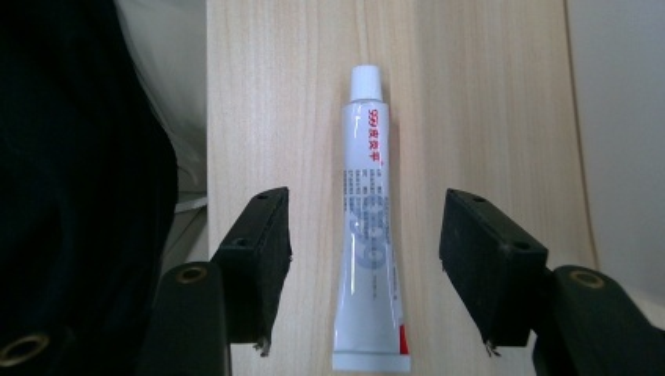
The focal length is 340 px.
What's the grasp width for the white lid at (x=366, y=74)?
approximately 12 mm

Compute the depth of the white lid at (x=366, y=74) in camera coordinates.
approximately 151 mm

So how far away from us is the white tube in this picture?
approximately 151 mm

